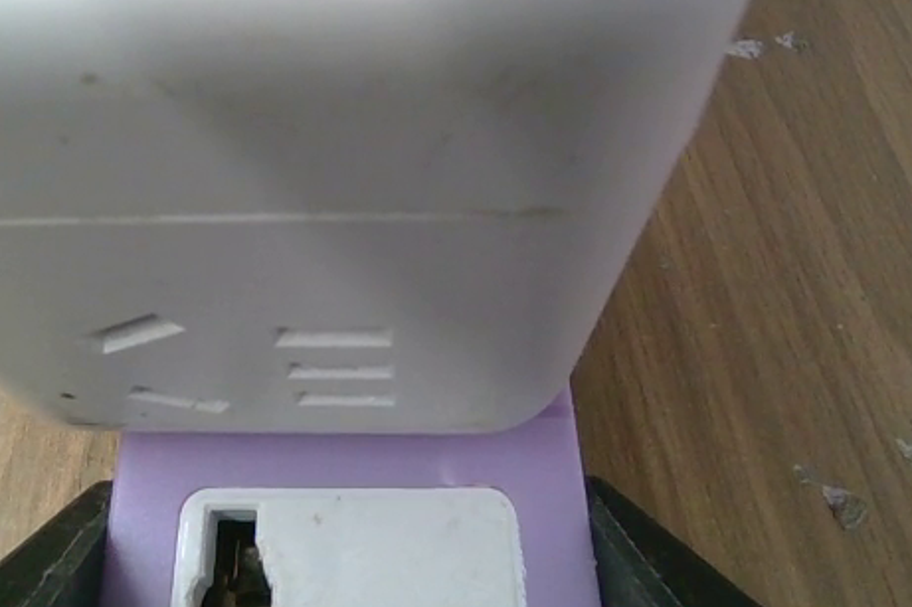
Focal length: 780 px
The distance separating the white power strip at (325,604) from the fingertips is 23 millimetres.
